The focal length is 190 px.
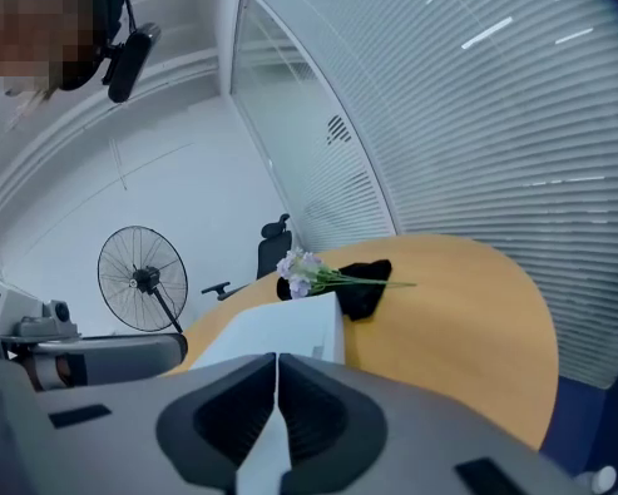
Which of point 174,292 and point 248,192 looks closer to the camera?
point 174,292

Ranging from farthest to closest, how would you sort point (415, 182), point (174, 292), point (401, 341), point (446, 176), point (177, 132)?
point (177, 132)
point (174, 292)
point (415, 182)
point (446, 176)
point (401, 341)

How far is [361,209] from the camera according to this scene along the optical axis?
2.923 ft

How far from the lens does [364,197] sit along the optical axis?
0.84 m

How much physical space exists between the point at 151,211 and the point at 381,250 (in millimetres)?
1939

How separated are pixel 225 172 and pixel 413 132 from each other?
165.3 centimetres

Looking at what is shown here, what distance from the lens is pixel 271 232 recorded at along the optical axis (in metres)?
1.52

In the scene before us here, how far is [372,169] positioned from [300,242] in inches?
45.44

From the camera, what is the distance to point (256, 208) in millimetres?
1746

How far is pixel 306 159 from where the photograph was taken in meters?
1.09

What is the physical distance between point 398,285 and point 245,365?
1.249 feet

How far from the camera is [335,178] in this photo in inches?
37.44

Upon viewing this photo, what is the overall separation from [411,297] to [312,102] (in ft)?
3.04

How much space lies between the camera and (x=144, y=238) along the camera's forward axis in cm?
102.4

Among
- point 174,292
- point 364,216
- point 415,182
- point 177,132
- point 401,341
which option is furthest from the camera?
point 177,132

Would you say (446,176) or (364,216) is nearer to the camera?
(446,176)

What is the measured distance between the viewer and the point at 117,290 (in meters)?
0.92

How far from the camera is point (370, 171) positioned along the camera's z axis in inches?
28.14

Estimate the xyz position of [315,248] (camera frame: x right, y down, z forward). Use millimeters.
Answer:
(53, 10, 1580)

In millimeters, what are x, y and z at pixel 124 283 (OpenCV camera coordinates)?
(-1291, 245, 946)

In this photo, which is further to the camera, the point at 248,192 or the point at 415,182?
the point at 248,192

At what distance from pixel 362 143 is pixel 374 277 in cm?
54.4

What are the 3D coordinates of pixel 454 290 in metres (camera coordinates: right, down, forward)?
(0.261, 0.071, 0.296)
